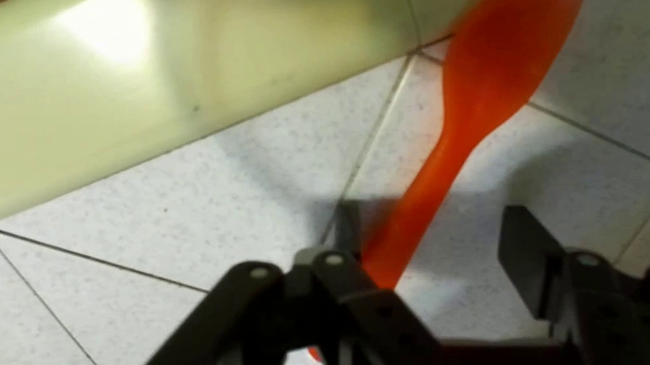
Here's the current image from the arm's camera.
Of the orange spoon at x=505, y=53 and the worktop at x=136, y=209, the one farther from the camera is the worktop.
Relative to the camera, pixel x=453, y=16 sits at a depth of 14 cm.
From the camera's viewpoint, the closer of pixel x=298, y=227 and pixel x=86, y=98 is pixel x=86, y=98.
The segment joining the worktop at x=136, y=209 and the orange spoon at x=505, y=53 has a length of 13 cm.
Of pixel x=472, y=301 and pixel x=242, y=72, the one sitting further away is pixel x=472, y=301.
